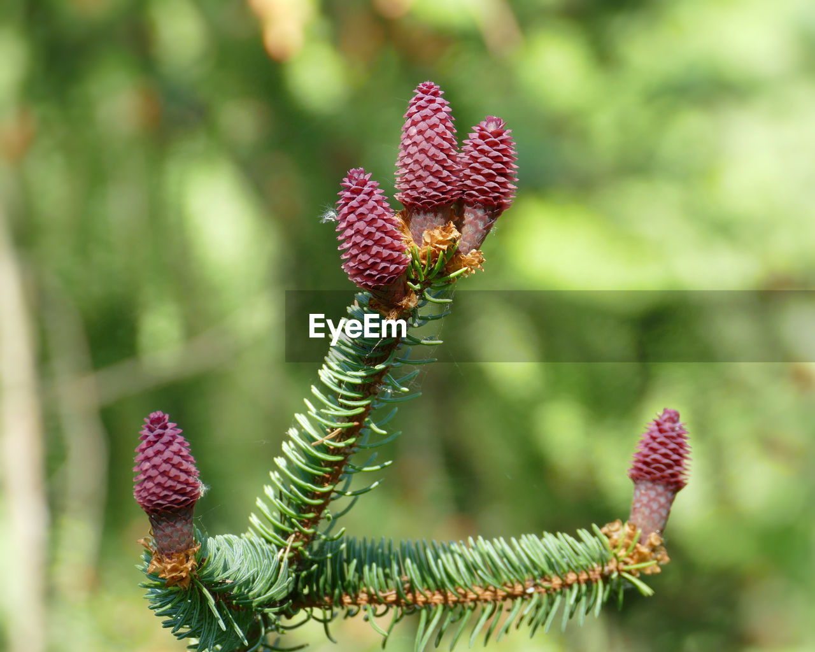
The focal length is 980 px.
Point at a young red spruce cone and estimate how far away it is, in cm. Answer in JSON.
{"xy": [167, 496], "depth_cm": 24.9}
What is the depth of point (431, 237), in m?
0.259
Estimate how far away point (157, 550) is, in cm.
25.5
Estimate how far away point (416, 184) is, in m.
0.258
